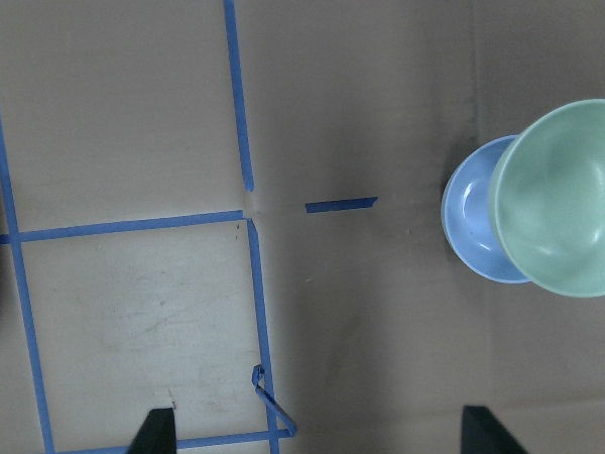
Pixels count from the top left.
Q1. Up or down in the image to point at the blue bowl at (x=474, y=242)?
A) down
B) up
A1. B

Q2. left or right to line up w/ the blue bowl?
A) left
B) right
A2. B

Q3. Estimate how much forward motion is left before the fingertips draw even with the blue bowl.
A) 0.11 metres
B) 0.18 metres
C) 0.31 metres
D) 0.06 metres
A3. C

